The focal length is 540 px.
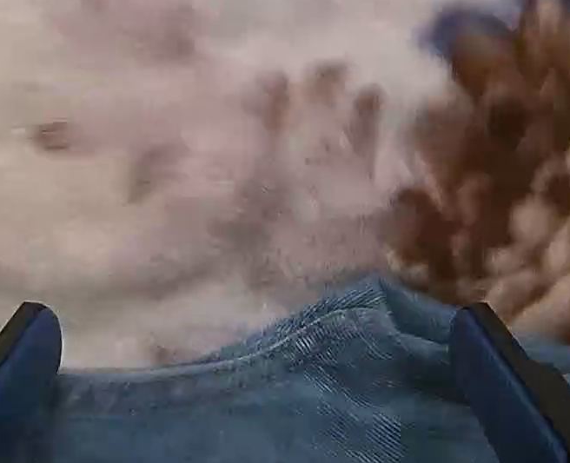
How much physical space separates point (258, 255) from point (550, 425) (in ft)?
0.31

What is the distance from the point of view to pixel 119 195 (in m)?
0.15

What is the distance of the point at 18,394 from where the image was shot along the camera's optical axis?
0.289 feet

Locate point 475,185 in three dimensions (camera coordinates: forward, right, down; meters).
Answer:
(0.161, 0.060, -0.013)

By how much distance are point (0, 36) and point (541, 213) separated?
0.598 feet

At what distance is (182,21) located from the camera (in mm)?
147

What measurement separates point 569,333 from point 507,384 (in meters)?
0.09

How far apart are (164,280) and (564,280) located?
130 mm

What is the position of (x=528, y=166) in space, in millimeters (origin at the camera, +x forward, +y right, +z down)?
(163, 81, -19)

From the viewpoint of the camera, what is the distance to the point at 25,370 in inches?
3.65

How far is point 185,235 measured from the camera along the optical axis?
150 millimetres

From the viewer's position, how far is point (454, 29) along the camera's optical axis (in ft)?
0.52

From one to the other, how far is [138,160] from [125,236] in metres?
0.02

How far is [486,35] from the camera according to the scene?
0.16 metres

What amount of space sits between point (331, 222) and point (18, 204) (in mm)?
92

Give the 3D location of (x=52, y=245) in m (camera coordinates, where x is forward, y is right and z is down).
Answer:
(0.142, -0.066, 0.005)

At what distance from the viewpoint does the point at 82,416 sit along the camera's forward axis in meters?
0.12

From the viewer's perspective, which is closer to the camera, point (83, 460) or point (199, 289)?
point (83, 460)

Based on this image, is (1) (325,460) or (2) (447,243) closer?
(1) (325,460)

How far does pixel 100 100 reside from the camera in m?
0.14
